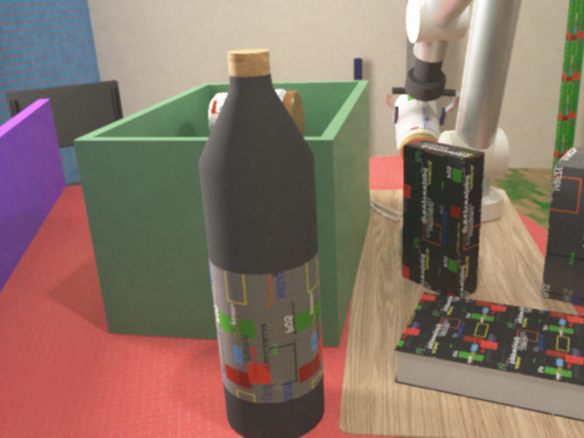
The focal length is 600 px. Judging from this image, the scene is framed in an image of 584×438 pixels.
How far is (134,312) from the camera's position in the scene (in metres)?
0.665

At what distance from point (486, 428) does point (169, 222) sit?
35.4cm

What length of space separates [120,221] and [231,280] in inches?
8.65

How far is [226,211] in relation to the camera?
1.432 feet

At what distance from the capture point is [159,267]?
2.091ft

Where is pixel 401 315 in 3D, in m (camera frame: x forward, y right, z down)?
(0.682, 0.124, 0.109)

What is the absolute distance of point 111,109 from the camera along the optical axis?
2.507 metres

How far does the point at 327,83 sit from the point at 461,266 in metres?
0.359

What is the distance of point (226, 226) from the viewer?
441mm

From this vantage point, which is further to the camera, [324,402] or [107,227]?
[107,227]

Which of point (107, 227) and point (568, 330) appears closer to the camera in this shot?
point (568, 330)

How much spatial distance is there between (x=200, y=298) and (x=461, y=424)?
0.950 feet

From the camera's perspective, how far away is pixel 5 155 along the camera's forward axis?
0.883 meters

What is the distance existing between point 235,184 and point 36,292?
0.484m

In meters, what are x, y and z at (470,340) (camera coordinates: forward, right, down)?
(0.561, 0.167, 0.113)

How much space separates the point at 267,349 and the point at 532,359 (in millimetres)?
239

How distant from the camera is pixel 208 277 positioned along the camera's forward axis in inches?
24.80

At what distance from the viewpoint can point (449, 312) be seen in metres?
0.610

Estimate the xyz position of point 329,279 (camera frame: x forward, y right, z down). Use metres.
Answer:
(0.602, 0.038, 0.060)

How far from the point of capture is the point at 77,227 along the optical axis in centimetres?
101.4
